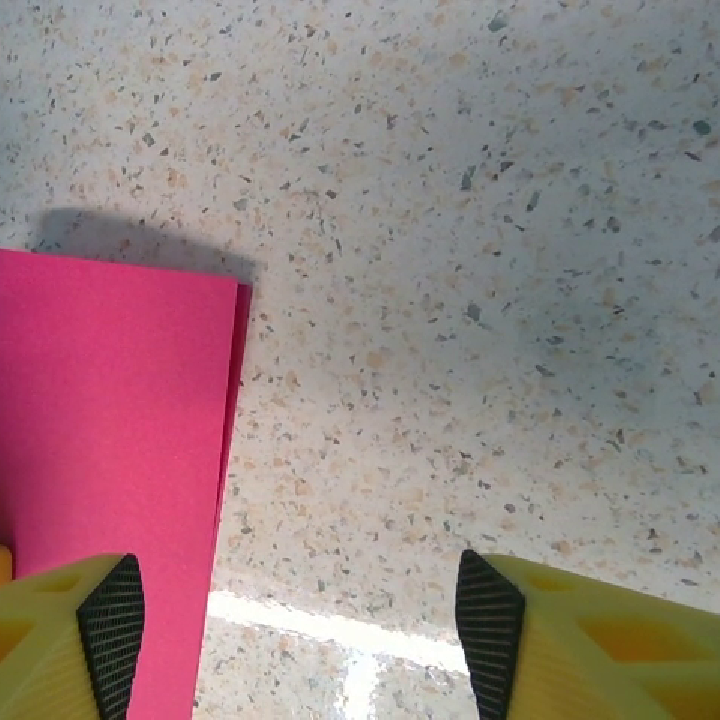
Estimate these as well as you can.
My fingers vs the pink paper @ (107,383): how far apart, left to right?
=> left 2.2 in
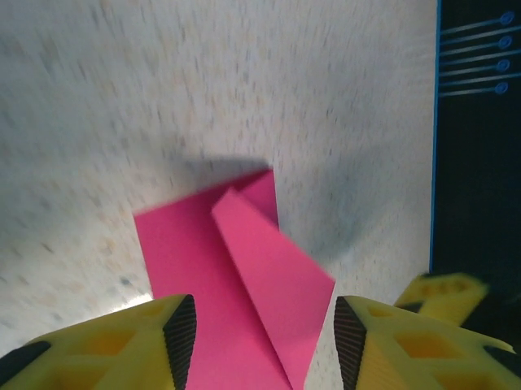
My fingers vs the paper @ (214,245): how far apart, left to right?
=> left 1.1 in
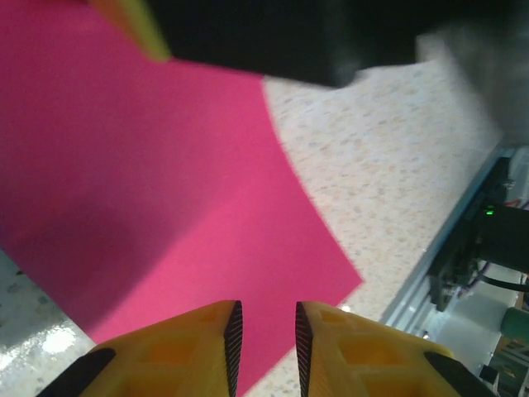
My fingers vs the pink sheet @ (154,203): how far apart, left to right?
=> left 1.5 in
